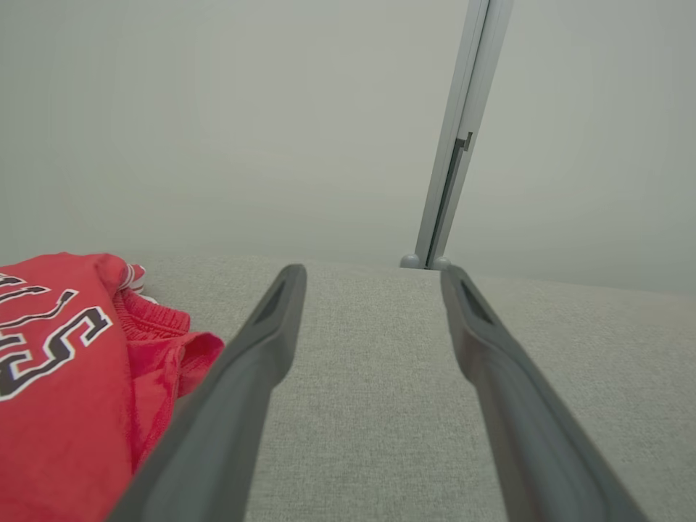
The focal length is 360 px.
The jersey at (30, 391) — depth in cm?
18.0 cm.
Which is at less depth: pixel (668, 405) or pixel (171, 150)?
Pixel (668, 405).
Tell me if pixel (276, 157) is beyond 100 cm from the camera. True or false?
False.
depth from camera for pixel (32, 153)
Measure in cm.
66.3 cm.
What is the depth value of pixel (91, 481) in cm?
16.9 cm.
